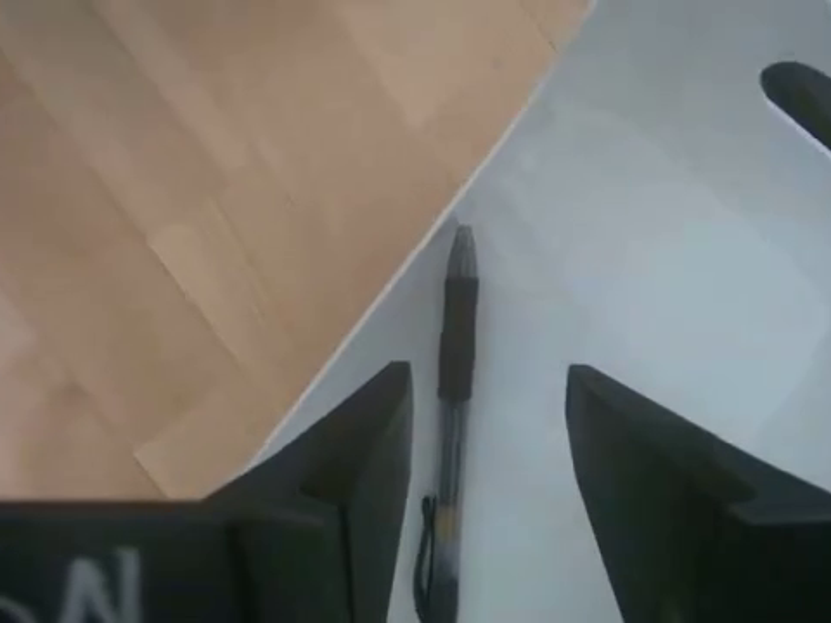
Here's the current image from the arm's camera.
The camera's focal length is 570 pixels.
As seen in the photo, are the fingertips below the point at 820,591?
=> no
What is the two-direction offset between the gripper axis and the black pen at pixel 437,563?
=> left 1.0 cm, then down 9.1 cm
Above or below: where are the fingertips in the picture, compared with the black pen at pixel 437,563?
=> above
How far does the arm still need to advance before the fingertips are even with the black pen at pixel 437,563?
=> about 5.2 cm
